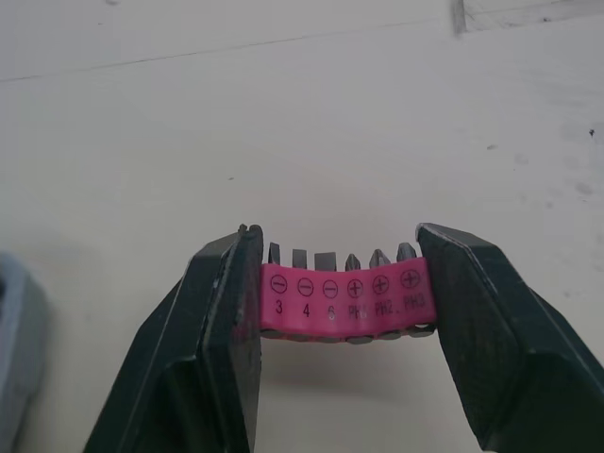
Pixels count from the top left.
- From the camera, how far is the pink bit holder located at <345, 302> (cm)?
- 8.9 cm.
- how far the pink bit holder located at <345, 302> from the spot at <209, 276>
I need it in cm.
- 3.7 cm.
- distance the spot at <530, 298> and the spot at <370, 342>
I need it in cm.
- 3.9 cm.
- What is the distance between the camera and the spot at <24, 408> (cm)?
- 10.3 cm.
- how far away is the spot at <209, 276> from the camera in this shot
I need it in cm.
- 6.7 cm.
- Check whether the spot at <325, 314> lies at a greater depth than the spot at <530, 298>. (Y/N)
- Y.
